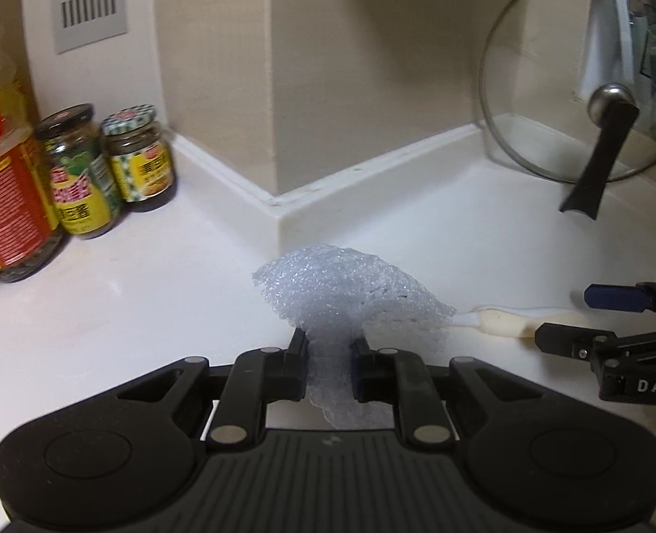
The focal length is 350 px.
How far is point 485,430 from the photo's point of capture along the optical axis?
0.058m

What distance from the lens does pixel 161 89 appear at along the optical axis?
320 millimetres

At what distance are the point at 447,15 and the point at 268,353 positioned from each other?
32.4 cm

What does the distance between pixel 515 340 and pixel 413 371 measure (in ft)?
0.551

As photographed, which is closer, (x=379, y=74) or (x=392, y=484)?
(x=392, y=484)

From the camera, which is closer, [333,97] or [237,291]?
[333,97]

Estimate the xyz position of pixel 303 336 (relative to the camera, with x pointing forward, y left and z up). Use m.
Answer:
(0.132, 0.010, -0.027)

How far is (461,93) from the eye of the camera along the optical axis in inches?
13.18

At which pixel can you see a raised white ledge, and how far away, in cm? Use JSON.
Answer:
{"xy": [293, 217], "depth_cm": 23.6}

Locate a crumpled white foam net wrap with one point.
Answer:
(352, 289)

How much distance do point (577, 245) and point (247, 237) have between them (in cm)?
33.5

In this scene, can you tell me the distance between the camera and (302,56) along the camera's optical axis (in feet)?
0.602

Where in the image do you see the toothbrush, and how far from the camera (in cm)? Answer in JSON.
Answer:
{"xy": [502, 324], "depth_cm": 22.0}

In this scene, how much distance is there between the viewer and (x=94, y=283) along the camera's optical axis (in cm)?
24.6

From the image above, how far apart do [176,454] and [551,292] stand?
29.6 centimetres

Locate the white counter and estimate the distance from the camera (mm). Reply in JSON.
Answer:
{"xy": [129, 290], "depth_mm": 243}

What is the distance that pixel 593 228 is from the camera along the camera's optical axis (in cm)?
33.1

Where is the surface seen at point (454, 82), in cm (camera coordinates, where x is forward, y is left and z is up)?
(31.2, -13.4, 19.4)

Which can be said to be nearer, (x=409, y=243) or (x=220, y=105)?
(x=220, y=105)

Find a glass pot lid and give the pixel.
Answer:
(591, 76)

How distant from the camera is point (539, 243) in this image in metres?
0.303

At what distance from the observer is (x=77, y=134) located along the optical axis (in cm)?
23.0
